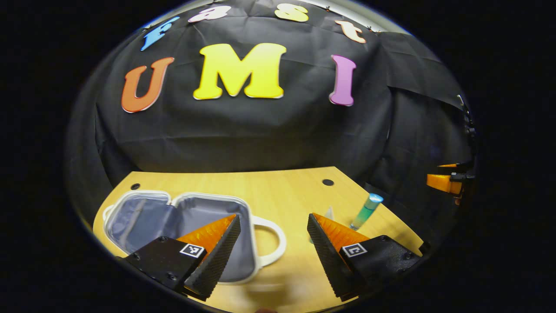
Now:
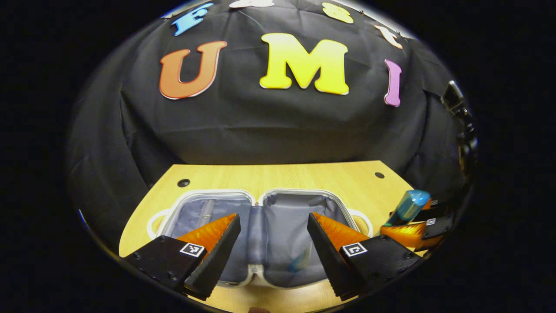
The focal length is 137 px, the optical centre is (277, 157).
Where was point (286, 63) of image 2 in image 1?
[218, 73]
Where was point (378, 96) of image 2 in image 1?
[322, 96]
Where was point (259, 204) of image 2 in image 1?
[172, 204]
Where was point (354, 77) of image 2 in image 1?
[292, 78]
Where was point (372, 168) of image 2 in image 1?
[320, 175]
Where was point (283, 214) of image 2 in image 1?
[202, 217]
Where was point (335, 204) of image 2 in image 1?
[246, 211]
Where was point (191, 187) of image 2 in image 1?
[141, 190]
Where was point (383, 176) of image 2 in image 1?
[332, 183]
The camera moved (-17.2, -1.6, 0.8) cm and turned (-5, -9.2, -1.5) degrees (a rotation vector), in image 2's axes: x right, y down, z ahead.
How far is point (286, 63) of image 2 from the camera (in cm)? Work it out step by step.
Match in image 1: (218, 73)
Lens distortion: too large to triangulate
Estimated depth ≈ 36.0 cm
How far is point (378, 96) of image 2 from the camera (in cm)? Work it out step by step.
Match in image 1: (322, 96)
Lens distortion: too large to triangulate
Estimated depth ≈ 43.0 cm
